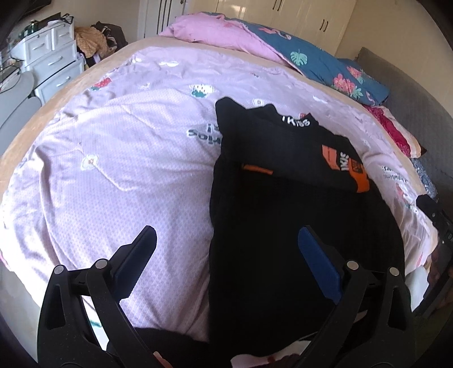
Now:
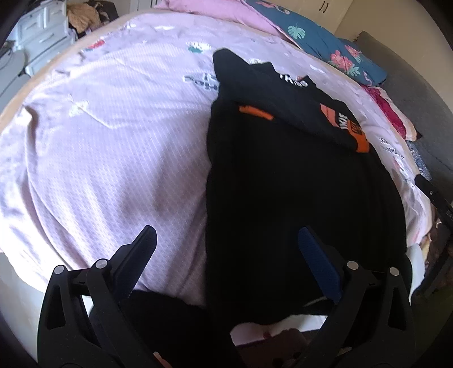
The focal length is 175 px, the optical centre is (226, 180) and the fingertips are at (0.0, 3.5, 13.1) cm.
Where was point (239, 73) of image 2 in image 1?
[240, 125]
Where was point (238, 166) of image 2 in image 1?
[237, 233]
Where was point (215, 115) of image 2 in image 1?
[217, 178]
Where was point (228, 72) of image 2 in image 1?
[230, 125]
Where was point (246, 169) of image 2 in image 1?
[244, 235]
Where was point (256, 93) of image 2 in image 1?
[257, 148]
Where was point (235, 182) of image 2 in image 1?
[234, 248]
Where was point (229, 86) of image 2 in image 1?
[231, 141]
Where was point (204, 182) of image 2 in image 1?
[208, 247]
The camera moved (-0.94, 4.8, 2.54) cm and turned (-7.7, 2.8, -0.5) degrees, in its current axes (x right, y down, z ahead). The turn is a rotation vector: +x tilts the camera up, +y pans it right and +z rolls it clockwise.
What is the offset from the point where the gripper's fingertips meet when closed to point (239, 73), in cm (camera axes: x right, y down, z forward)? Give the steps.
Same point in image 1: (240, 125)
Lens distortion: too large to triangulate
Estimated depth ≈ 26.5 cm
Right of the camera ≈ 2.3 cm
Down from the camera ≈ -18.7 cm
Offset = (right, down, depth) - fingertips = (2.3, -18.7, 26.5) - (0.0, 3.5, 13.1) = (2.3, -22.2, 13.4) cm
Would closing now pinch that exact spot? no
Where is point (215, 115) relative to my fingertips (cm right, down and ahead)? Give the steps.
Same point in image 1: (217, 178)
Lens distortion: too large to triangulate
Estimated depth ≈ 20.2 cm
Right of the camera ≈ -1.4 cm
Down from the camera ≈ -7.9 cm
Offset = (right, down, depth) - fingertips = (-1.4, -7.9, 20.2) - (0.0, 3.5, 13.1) = (-1.4, -11.4, 7.1) cm
Would closing now pinch that exact spot? no
